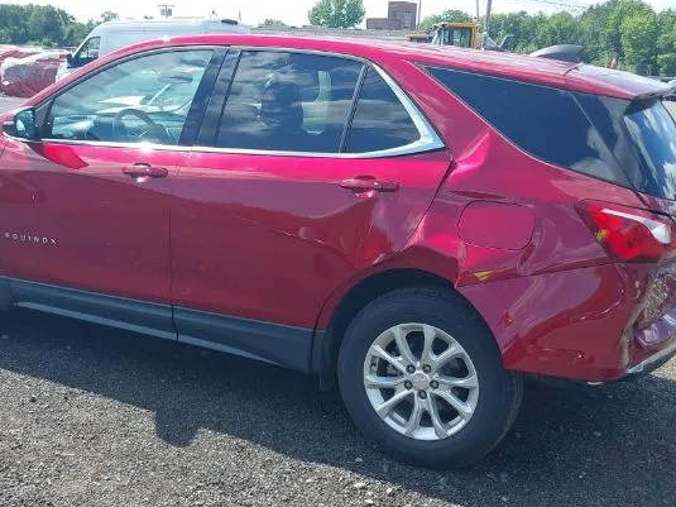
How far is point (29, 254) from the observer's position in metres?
5.19

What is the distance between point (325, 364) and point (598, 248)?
1420 mm

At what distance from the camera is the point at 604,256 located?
3829 millimetres

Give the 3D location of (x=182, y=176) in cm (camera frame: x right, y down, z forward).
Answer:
(-79, -39, 465)

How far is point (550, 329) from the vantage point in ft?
12.8

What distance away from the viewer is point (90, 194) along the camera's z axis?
491cm

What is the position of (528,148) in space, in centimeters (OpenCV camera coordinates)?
(82, -45, 405)

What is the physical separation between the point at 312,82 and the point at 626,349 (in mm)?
1926

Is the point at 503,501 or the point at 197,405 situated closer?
the point at 503,501

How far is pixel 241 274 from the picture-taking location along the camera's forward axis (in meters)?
4.54

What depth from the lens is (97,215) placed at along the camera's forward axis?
193 inches

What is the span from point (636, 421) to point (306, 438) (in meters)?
1.76

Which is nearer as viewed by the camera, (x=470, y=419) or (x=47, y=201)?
(x=470, y=419)

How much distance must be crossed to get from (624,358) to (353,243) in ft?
4.15

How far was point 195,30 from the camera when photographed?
15.8 m

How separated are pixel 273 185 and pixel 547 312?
1408 millimetres

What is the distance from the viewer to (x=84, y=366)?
5.18m

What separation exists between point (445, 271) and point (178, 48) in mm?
1991

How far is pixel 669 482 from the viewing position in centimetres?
423

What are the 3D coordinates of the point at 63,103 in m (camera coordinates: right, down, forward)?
(-1.55, -0.85, 5.19)
